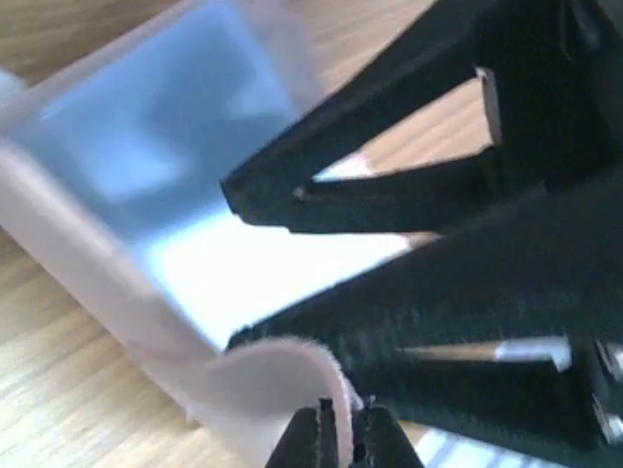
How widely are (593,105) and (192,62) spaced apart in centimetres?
10.2

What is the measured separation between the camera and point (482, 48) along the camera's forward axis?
12.5 centimetres

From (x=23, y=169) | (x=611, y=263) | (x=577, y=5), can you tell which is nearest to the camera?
(x=611, y=263)

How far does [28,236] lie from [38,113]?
0.03 metres

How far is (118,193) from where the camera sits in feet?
0.54

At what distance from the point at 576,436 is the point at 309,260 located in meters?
0.10

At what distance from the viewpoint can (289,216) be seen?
0.495 ft

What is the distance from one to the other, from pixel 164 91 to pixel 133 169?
23 millimetres

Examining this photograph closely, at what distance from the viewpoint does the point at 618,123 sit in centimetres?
10.8

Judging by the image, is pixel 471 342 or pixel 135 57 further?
pixel 135 57

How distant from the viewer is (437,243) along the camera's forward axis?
98 millimetres

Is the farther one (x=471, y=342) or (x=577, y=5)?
(x=577, y=5)

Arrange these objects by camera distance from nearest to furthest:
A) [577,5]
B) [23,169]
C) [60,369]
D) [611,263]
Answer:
[611,263] < [577,5] < [23,169] < [60,369]

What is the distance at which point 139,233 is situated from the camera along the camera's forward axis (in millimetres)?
168

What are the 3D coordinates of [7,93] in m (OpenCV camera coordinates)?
(-0.070, -0.032, 0.155)

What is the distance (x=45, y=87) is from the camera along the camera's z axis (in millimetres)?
158

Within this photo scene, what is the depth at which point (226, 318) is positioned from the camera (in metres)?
0.18

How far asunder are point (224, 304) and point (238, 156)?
4.1 cm

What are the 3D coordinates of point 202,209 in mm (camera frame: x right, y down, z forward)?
(-29, -7, 179)

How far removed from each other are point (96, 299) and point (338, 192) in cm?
6.1

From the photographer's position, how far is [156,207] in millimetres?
171

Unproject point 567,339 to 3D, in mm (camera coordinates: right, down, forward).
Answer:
(34, 14, 88)
